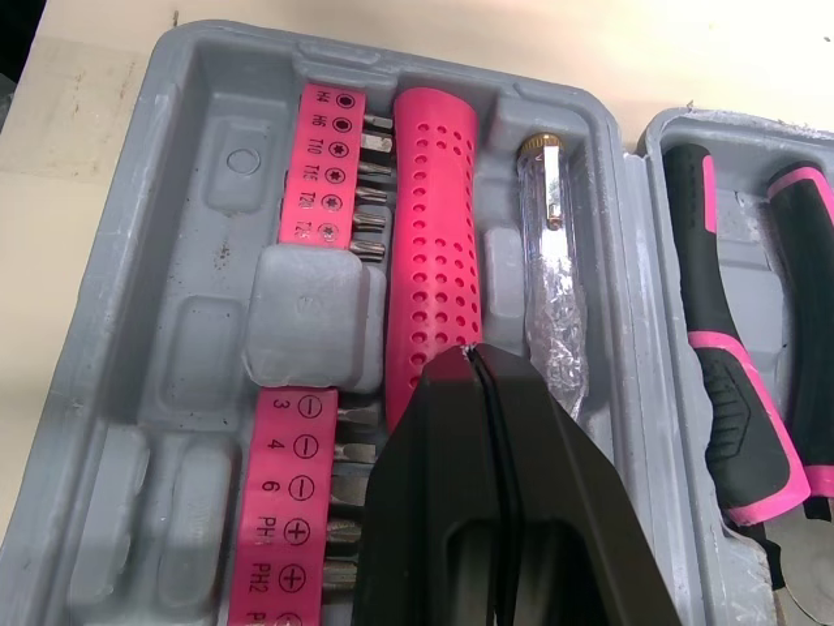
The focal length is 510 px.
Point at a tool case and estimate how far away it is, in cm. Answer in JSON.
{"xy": [196, 261], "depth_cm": 12.2}
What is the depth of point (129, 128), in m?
0.11
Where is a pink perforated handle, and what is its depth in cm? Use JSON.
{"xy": [435, 236], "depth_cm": 12.1}
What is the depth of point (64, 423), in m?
0.09
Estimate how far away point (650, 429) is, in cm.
11.2
